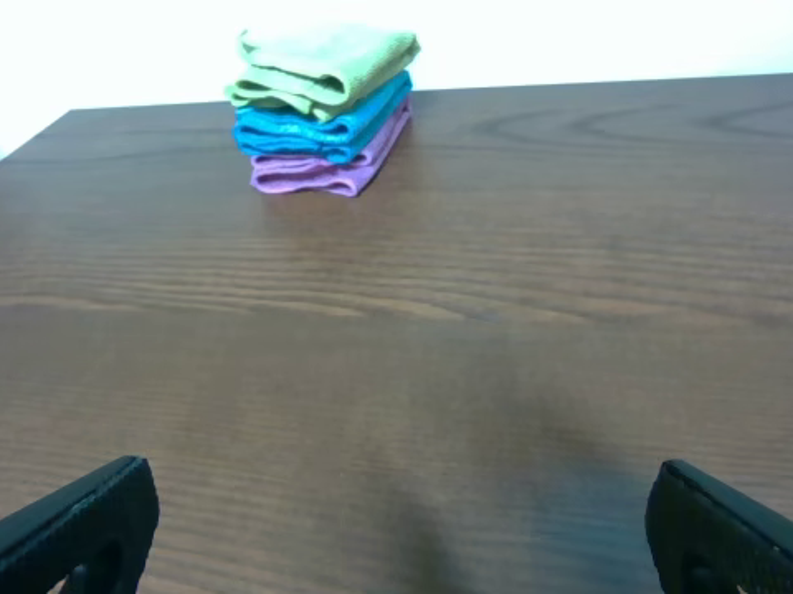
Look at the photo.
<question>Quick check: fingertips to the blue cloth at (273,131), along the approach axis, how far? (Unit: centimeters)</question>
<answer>36.7</answer>
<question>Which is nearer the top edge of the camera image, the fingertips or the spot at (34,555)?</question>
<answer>the fingertips</answer>
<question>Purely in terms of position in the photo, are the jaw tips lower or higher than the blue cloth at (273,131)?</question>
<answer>lower</answer>
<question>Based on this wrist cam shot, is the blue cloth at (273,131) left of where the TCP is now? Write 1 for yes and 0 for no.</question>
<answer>1</answer>
